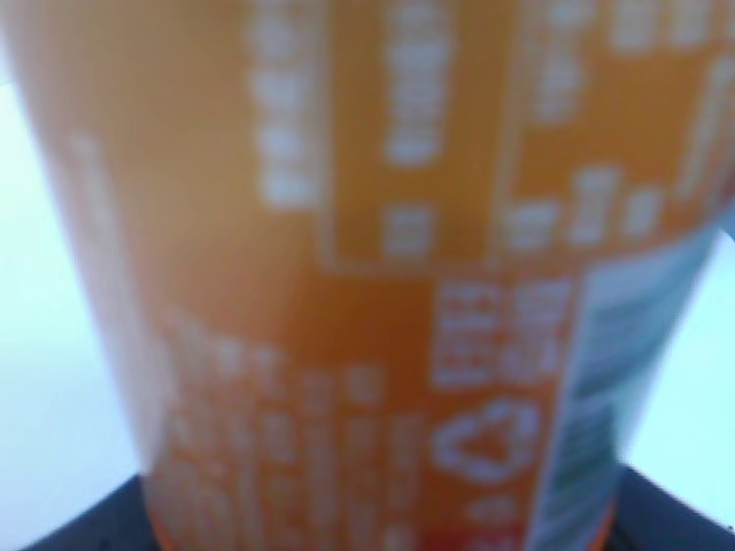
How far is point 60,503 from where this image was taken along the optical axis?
6.69 inches

